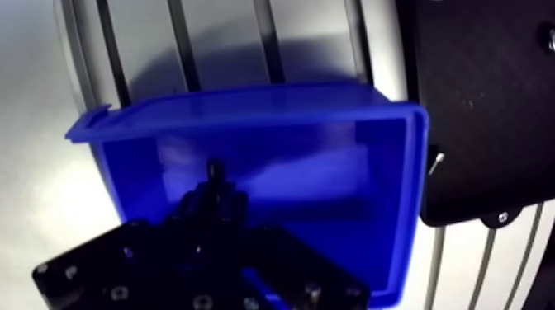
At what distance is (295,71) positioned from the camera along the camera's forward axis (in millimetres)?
173

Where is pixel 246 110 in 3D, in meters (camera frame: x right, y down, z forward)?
(-0.010, -0.020, 0.118)

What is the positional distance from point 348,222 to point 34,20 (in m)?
0.259

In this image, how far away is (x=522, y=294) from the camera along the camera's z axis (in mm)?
233

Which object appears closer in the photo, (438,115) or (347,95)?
(347,95)

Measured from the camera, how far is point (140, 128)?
116 mm

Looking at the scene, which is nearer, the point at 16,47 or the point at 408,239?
the point at 408,239

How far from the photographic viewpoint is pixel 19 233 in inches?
9.50

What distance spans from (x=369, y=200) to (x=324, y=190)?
0.030m

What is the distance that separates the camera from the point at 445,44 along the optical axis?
15.3 cm

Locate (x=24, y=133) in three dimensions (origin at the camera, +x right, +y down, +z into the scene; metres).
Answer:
(-0.199, -0.024, 0.193)

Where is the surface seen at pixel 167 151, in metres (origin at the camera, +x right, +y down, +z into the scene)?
(-0.069, -0.008, 0.197)

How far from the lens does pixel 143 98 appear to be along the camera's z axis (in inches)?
7.32

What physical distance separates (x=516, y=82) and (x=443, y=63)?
0.059 meters

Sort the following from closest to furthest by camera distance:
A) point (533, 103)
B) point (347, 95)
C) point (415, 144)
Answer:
point (415, 144) < point (347, 95) < point (533, 103)

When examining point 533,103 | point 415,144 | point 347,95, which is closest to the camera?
point 415,144

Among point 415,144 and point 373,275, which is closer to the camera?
point 415,144

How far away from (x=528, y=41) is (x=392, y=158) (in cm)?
13.5

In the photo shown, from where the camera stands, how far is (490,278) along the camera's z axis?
223 mm

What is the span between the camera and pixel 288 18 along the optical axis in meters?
0.161

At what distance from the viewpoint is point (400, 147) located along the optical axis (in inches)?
4.69

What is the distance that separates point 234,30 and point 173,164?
94mm

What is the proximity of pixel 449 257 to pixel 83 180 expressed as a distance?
0.288m
